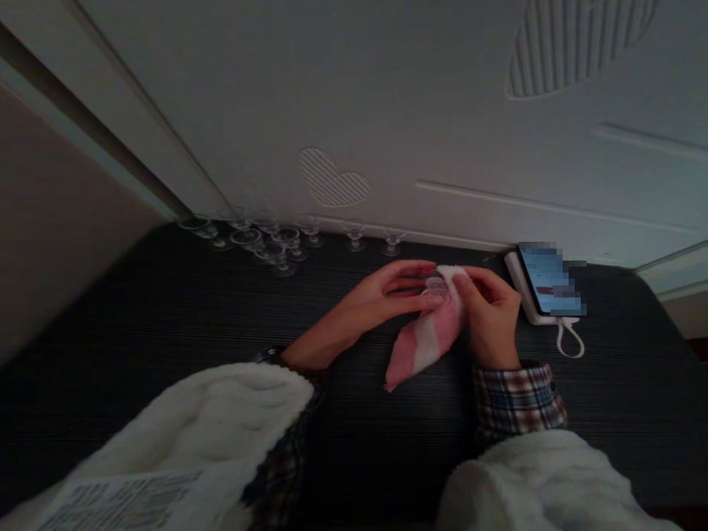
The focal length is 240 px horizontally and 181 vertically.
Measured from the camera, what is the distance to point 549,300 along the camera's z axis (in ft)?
0.857

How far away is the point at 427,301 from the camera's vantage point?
202mm

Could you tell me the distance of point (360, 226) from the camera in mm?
332

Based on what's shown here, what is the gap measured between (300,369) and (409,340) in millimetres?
114

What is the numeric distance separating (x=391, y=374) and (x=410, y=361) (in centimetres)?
2.5

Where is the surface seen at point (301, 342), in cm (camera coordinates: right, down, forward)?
(-3.9, 8.2, 20.9)

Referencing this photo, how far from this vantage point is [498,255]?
1.175 feet

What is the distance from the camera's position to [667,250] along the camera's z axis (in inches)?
10.31

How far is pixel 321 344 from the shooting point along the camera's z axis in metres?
0.205

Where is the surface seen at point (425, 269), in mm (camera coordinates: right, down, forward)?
(80, 6, 256)

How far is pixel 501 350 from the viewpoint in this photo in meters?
0.197

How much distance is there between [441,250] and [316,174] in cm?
23.4

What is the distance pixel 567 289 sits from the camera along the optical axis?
0.264 metres

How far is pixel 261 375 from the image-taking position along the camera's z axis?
0.185 meters

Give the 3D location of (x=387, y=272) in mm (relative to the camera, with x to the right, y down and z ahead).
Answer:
(34, 9, 237)
